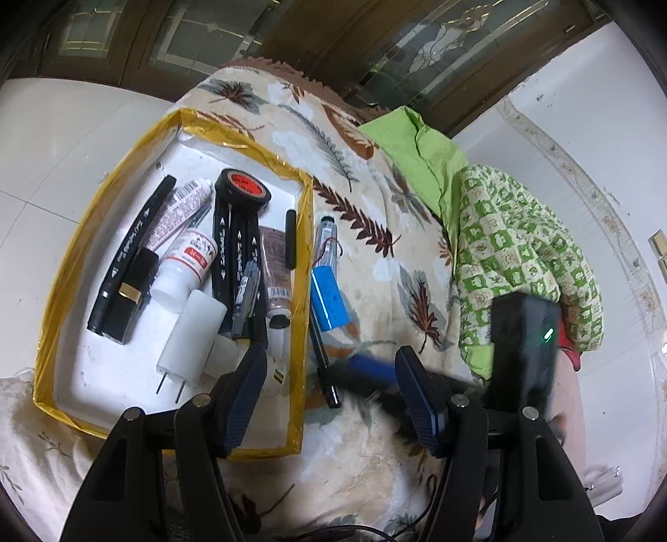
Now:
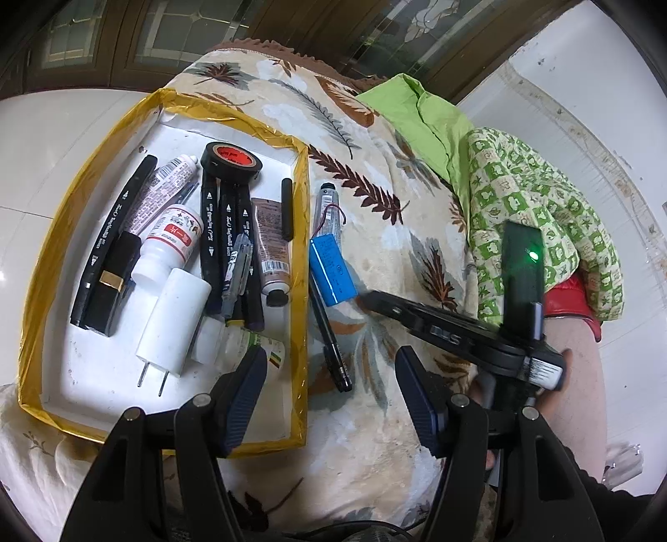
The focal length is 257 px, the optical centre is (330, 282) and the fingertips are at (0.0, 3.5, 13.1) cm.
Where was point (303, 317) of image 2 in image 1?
[303, 340]
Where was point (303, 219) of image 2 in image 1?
[306, 251]
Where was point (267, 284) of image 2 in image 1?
[271, 309]
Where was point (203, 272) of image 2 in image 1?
[214, 293]
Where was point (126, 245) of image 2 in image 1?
[145, 260]
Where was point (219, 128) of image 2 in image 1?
[232, 154]
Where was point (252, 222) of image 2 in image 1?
[260, 250]
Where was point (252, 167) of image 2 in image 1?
[262, 198]
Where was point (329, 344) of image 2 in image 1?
[322, 365]
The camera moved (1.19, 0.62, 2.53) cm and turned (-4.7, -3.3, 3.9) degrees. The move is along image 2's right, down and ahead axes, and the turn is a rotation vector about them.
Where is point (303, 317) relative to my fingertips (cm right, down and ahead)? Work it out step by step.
In image 1: (303, 340)
Lens distortion: small
Corrected for the turn = (303, 340) rotated by (4.7, 3.3, -3.9) degrees = (321, 319)
Shift in x = 321 − 303 = 18 px
Pixels from centre = 321 − 330 = -9 px
Depth = (focal length × move right − pixels from centre × move ahead) ÷ shift = (257 × 1.19 − (-9) × 2.53) ÷ 18 = (305.83 − (-22.77)) ÷ 18 = 328.6 ÷ 18 = 18.3 cm
Right of the camera = (x − centre x) × depth ÷ focal length = (303 − 330) × 18.3 ÷ 257 = -1.9 cm
Down from the camera = (y − centre y) × depth ÷ focal length = (317 − 282) × 18.3 ÷ 257 = 2.5 cm
From the fingertips = (right, down, depth) − fingertips = (-1.9, 2.5, 18.3) − (0.0, 3.5, 13.1) = (-1.9, -1.0, 5.2) cm
Between the fingers? no
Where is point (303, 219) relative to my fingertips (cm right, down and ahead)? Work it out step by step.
In image 1: (306, 251)
Lens distortion: small
Corrected for the turn = (306, 251) rotated by (4.7, 3.3, -3.9) degrees = (318, 231)
Shift in x = 318 − 303 = 15 px
Pixels from centre = 318 − 330 = -12 px
Depth = (focal length × move right − pixels from centre × move ahead) ÷ shift = (257 × 1.19 − (-12) × 2.53) ÷ 15 = (305.83 − (-30.36)) ÷ 15 = 336.19 ÷ 15 = 22.4 cm
Right of the camera ≈ -2.5 cm
Down from the camera ≈ -5.6 cm
From the fingertips = (right, down, depth) − fingertips = (-2.5, -5.6, 22.4) − (0.0, 3.5, 13.1) = (-2.5, -9.1, 9.3) cm
Between the fingers? no
